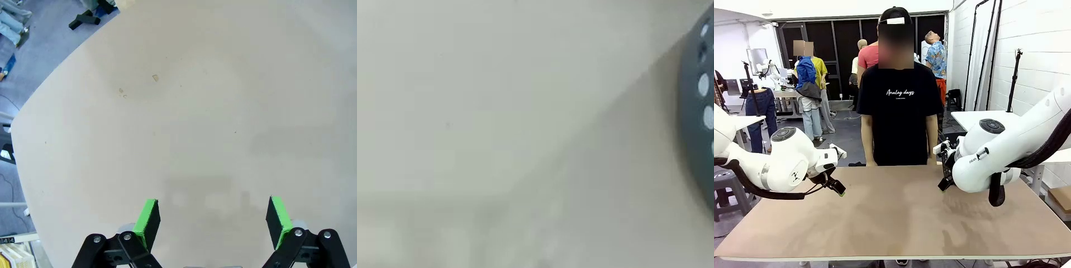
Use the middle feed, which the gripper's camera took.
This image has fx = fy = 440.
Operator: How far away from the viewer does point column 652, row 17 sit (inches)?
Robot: 12.3 inches
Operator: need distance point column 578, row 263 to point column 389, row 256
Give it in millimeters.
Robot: 111 millimeters
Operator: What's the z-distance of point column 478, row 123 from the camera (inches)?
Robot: 10.1 inches
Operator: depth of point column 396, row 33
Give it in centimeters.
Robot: 25.7 centimeters
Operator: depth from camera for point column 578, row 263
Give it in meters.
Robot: 0.255 meters
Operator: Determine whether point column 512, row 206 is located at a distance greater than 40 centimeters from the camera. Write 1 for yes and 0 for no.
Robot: 0
